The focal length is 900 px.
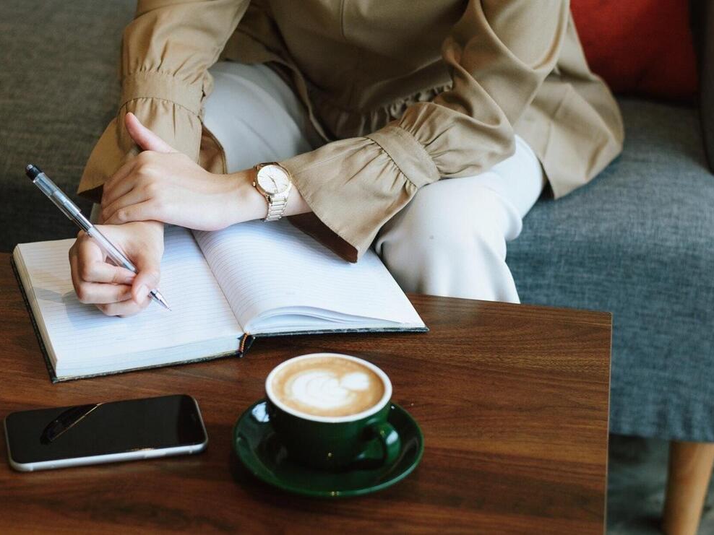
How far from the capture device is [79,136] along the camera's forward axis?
4.81ft

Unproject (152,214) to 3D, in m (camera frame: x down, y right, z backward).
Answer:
(-0.05, -0.21, -0.91)

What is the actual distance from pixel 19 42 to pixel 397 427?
1393 millimetres

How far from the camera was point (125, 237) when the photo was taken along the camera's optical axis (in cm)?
89

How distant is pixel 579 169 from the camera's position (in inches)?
54.3

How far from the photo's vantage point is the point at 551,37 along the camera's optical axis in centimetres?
113

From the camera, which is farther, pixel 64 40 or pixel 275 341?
pixel 64 40

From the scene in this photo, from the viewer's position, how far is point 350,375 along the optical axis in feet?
2.13

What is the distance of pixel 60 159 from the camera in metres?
1.43

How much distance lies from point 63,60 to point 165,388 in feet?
3.71

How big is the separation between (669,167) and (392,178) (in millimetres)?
620

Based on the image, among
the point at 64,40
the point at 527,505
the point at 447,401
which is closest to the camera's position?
the point at 527,505

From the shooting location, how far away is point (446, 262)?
1.04 meters

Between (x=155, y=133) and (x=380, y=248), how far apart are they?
302 millimetres

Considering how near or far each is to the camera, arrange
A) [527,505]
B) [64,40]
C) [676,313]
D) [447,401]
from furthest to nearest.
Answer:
[64,40], [676,313], [447,401], [527,505]

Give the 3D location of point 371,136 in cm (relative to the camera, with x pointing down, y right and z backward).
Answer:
(-15, 2, -103)

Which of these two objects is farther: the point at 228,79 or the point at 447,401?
the point at 228,79

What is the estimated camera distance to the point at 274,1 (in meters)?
1.26

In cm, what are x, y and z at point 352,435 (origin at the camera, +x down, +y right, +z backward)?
(11, 0, -61)

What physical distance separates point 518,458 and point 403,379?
0.14m

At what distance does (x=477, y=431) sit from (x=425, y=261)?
349mm

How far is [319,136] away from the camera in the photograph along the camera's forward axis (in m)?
1.36

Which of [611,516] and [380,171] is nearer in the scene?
[380,171]
